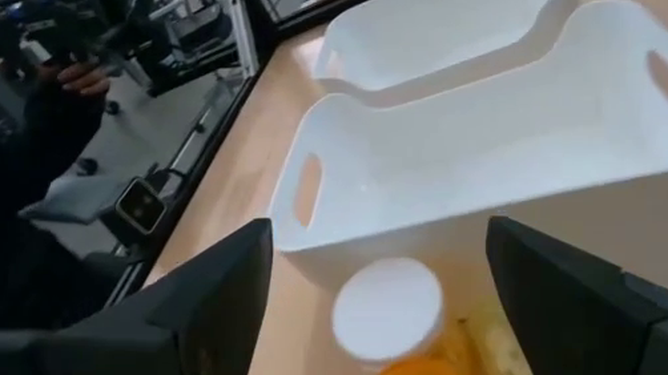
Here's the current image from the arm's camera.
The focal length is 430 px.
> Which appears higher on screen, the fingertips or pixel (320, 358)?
the fingertips
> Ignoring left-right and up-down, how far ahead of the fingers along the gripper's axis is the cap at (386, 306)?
0.04 meters
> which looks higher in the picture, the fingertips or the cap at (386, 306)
the fingertips
